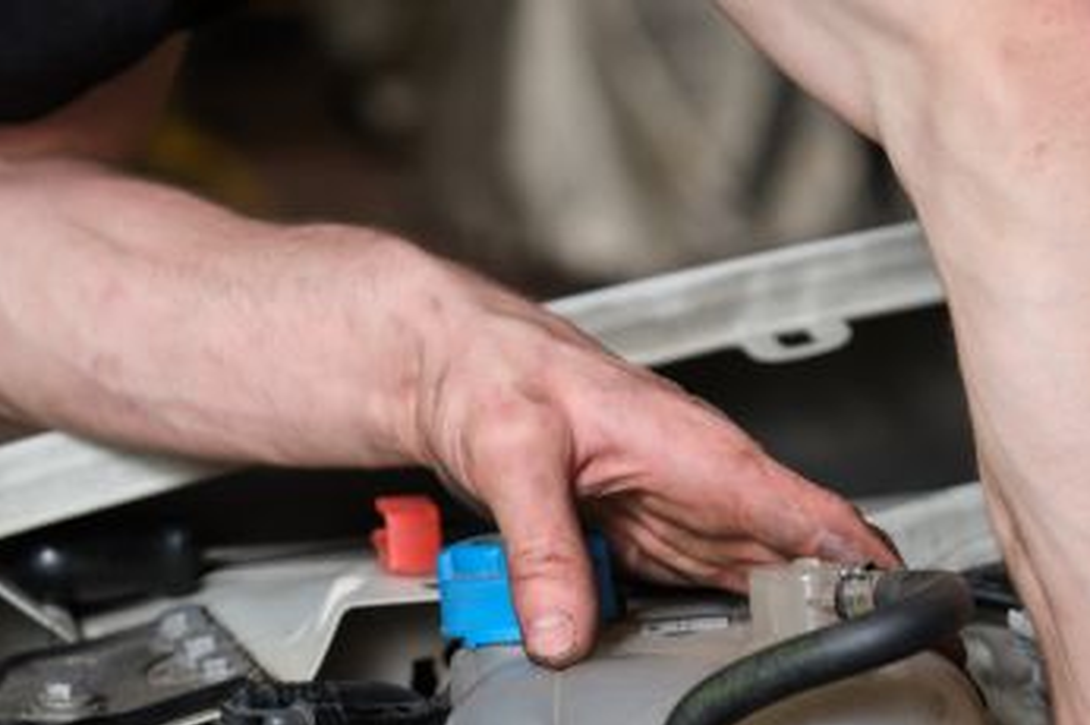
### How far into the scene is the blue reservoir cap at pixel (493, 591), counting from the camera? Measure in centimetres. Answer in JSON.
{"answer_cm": 121.3}

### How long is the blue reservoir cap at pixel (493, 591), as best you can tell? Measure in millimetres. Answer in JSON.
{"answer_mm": 57}

